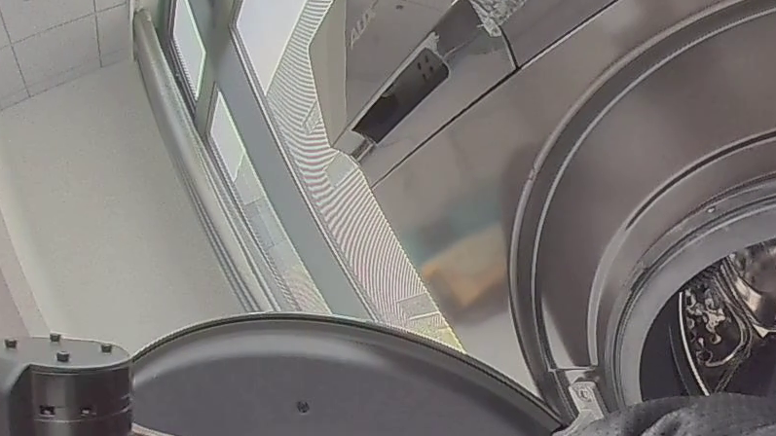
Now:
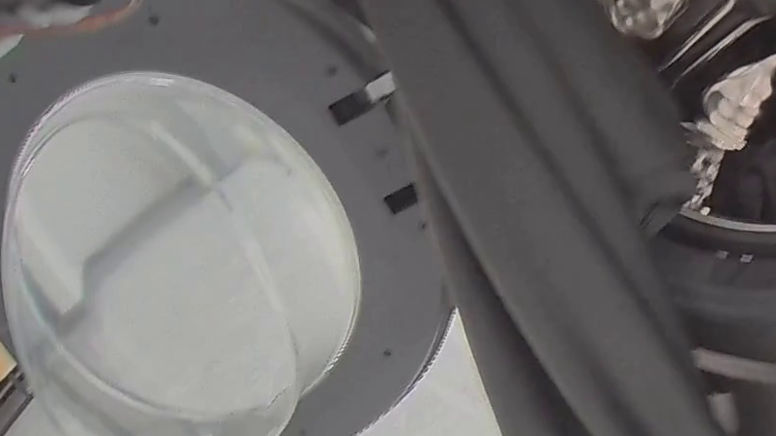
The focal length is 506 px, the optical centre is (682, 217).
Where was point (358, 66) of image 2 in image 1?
[534, 430]
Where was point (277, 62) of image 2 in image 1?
[447, 435]
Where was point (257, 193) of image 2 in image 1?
out of view
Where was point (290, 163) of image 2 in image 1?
out of view
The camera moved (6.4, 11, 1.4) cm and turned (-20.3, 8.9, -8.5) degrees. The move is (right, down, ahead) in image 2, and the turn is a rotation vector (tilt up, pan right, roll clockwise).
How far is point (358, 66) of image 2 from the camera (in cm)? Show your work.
Same point in image 1: (534, 430)
Lens distortion: too large to triangulate
Depth ≈ 30.0 cm
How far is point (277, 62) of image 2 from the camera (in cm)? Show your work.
Same point in image 1: (447, 435)
Lens distortion: too large to triangulate
Depth ≈ 27.1 cm
